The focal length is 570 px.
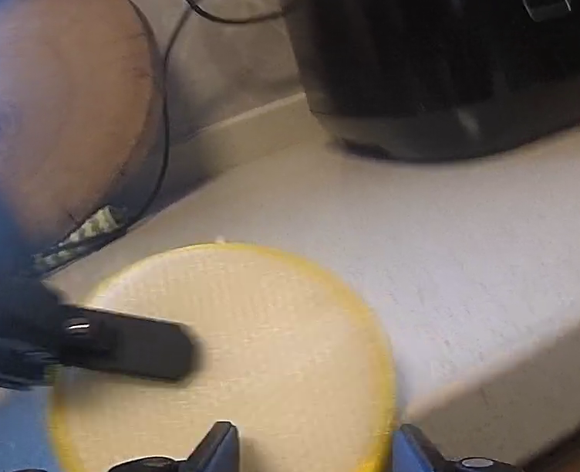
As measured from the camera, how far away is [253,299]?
196 mm

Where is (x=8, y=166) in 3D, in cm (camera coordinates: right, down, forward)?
(-30.3, -8.2, 57.5)

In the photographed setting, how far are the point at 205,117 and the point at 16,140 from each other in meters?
0.245

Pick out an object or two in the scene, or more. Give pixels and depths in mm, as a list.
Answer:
- black rice cooker [452, 23]: 394 mm

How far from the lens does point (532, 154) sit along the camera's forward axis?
0.407 m

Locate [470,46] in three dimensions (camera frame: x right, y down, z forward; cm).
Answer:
(13.0, -14.1, 39.6)

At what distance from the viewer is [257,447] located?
16.1cm

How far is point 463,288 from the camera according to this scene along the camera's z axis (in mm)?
259

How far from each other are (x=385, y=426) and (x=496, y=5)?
0.339 meters

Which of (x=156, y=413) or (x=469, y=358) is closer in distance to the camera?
(x=156, y=413)

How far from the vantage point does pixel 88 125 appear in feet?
1.882

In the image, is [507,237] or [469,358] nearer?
[469,358]

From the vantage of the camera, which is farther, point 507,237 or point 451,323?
point 507,237

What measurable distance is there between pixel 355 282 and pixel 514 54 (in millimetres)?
229

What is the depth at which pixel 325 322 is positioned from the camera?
0.188 metres

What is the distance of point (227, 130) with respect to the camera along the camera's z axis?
2.393 feet

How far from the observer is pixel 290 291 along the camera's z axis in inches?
7.81

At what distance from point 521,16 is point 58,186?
1.523 feet
